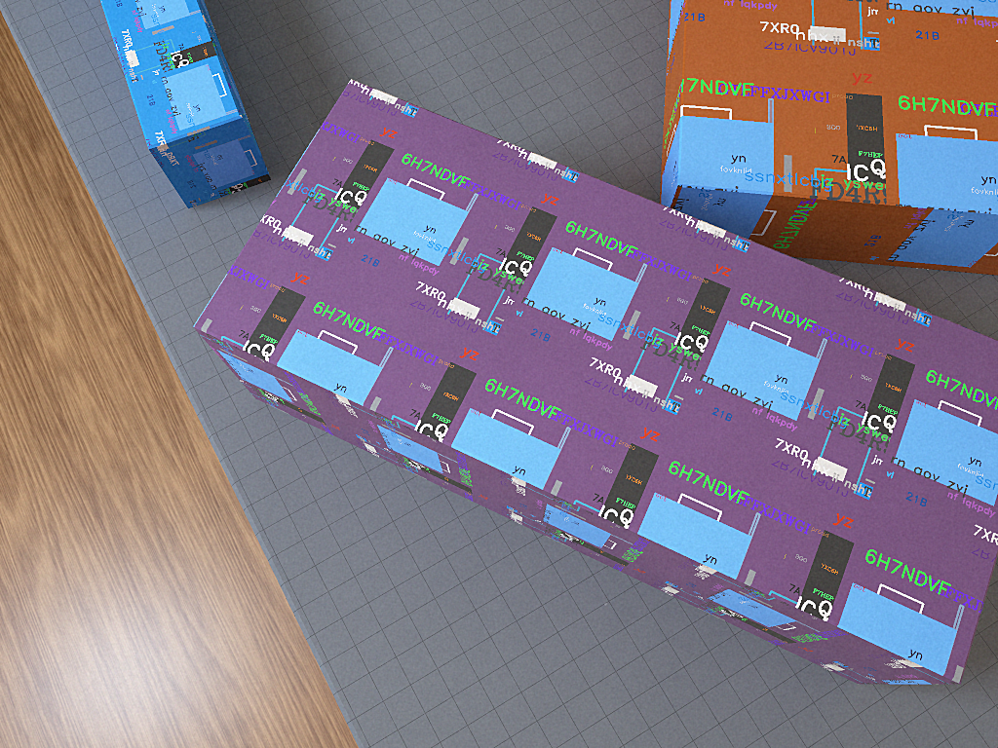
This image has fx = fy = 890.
(1) Of the two, the surface at (129, 346) and the box near (630, 386), which one is farther back?
Solution: The surface at (129, 346)
(2) At what distance from the camera does the surface at (636, 265) appear (millimetres)?
Solution: 291 millimetres
(3) Is the surface at (224, 410) in excess of 550 millimetres from the lens? Return a boolean.
Solution: False
